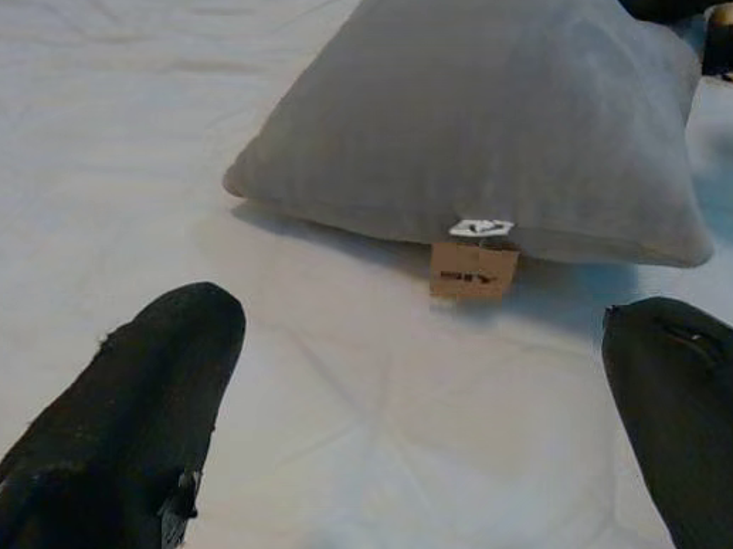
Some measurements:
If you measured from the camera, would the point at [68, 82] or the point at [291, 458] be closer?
The point at [291, 458]
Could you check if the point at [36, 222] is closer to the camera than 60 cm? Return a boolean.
True
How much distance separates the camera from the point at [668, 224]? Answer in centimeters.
25.4 cm
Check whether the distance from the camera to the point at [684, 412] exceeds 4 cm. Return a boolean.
True
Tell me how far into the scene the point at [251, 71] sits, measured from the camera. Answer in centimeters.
52.2 cm
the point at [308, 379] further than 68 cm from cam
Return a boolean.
False
